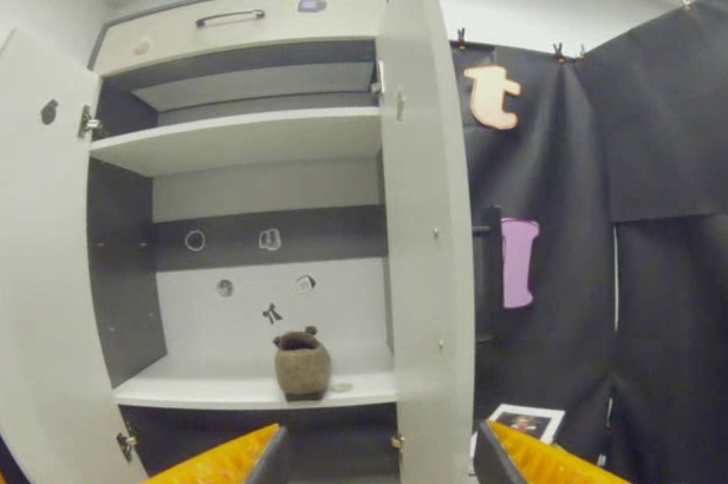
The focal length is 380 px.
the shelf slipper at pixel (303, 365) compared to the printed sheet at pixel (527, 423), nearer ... The shelf slipper.
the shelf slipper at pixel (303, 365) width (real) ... 8 cm.
